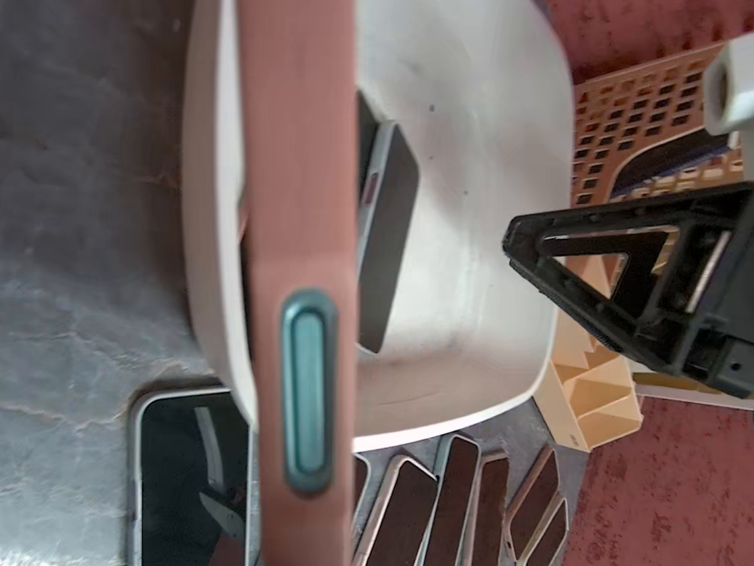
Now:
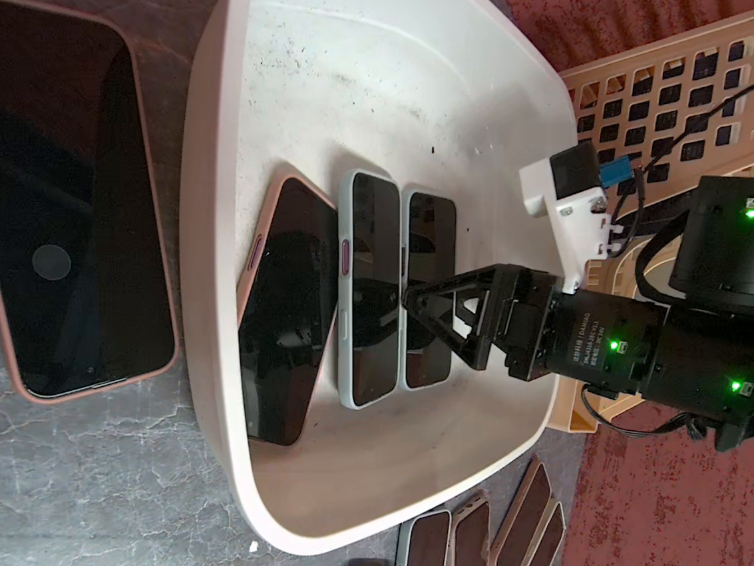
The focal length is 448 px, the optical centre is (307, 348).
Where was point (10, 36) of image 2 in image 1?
out of view
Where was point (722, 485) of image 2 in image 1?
[715, 508]
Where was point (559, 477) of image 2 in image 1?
[566, 479]
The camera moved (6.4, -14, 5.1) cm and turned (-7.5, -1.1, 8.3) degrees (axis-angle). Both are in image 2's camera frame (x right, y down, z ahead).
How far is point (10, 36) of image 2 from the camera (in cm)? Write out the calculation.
In image 1: out of view, so can't triangulate
Depth by eye ≈ 17.3 cm
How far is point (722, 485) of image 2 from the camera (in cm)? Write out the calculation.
In image 1: (715, 508)
Lens distortion: small, but non-square pixels can throw off triangulation
Depth by eye ≈ 64.6 cm
